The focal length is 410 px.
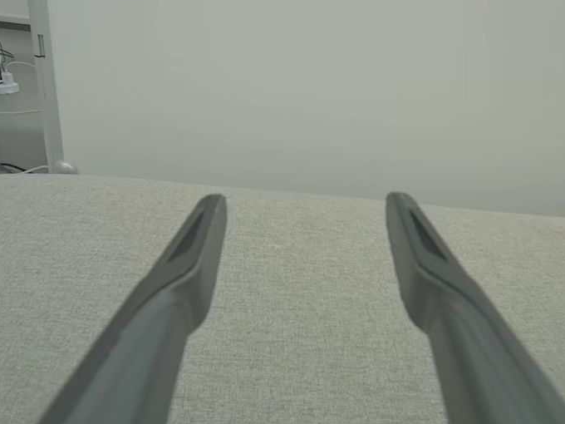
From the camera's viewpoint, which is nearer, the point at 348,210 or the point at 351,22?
the point at 348,210

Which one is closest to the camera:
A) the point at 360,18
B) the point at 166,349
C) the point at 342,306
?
the point at 166,349

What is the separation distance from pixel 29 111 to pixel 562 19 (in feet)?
5.445

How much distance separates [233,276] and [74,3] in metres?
0.508

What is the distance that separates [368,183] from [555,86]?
34.2cm

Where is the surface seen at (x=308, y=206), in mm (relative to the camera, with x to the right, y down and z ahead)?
(29, -7, 449)

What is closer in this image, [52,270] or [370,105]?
[52,270]

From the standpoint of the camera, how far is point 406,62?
0.613m

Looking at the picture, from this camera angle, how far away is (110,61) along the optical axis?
0.616m

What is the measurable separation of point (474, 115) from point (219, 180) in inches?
17.81

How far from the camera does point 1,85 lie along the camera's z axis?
1615mm

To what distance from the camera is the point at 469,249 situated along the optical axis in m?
0.404

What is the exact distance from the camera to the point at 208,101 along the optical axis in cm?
64.9

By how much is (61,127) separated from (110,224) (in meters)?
0.409

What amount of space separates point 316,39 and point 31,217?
447mm

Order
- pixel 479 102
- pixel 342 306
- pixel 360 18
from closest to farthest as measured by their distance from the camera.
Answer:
pixel 342 306 < pixel 360 18 < pixel 479 102

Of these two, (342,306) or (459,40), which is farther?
(459,40)

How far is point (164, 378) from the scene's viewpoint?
0.233ft

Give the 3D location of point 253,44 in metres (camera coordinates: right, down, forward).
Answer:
(-0.045, -0.257, 0.599)

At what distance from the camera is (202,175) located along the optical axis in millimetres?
723

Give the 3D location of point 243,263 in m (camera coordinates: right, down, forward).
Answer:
(-0.032, 0.042, 0.343)

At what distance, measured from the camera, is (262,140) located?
2.252 ft

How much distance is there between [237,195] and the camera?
0.457 m
